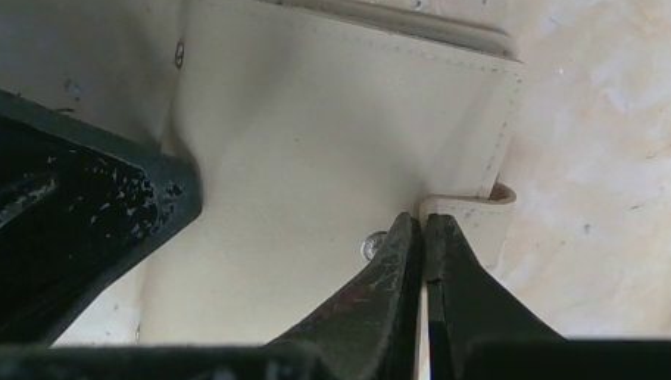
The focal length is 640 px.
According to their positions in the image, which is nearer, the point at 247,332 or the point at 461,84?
the point at 461,84

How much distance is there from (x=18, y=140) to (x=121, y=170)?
20mm

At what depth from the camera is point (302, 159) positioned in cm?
14.9

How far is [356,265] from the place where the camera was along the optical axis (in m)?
0.16

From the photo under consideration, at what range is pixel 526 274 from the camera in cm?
19.3

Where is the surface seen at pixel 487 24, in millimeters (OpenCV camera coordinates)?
(37, -41, 150)

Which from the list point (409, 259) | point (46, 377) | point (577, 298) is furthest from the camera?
point (577, 298)

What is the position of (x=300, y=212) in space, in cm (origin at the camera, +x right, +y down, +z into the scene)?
(-0.7, 0.5, 15.5)

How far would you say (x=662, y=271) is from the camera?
0.20 meters

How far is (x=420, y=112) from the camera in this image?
0.14 meters

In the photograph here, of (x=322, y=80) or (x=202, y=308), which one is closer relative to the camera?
(x=322, y=80)

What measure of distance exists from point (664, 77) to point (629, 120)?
0.02 meters

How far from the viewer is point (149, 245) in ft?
0.44

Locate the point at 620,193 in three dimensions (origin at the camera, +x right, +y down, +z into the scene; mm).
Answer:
(87, 2, 184)

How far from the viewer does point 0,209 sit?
0.11 metres

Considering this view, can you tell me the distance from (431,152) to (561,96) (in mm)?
43

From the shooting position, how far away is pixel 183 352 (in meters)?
0.04

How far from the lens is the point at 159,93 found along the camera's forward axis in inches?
5.77

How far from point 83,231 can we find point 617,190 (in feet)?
0.47

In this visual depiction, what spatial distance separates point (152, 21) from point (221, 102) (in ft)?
0.07

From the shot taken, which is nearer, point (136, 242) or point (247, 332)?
point (136, 242)

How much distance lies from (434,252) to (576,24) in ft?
0.26

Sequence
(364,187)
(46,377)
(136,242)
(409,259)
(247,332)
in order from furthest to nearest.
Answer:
1. (247,332)
2. (364,187)
3. (136,242)
4. (409,259)
5. (46,377)
